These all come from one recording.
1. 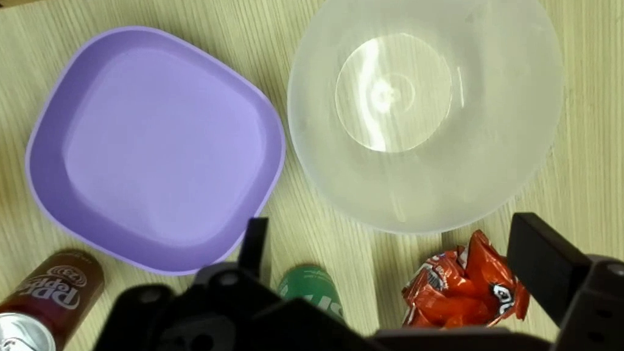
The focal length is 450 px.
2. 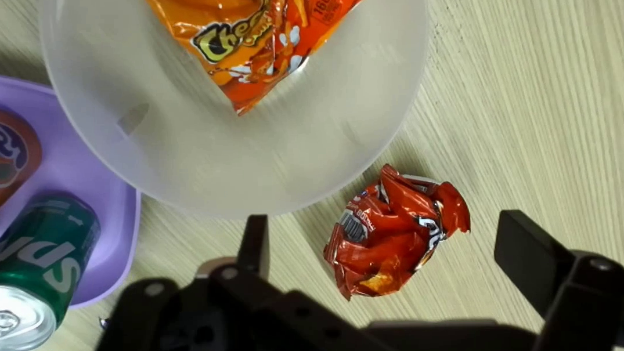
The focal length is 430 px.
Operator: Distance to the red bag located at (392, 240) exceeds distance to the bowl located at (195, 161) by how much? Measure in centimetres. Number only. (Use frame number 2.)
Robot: 5.2
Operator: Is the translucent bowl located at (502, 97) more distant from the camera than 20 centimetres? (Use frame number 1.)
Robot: yes
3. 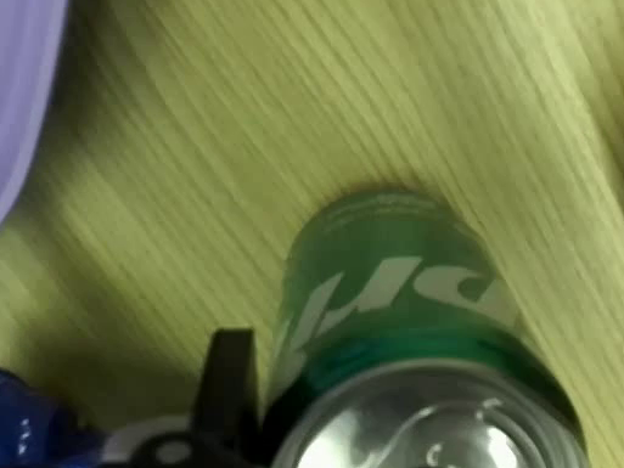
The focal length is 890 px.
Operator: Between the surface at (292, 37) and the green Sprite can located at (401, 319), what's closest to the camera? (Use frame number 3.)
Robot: green Sprite can located at (401, 319)
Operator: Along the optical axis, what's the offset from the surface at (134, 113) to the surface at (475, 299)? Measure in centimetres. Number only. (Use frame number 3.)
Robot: -6.7
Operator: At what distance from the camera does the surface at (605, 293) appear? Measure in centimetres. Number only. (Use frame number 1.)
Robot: 10.4
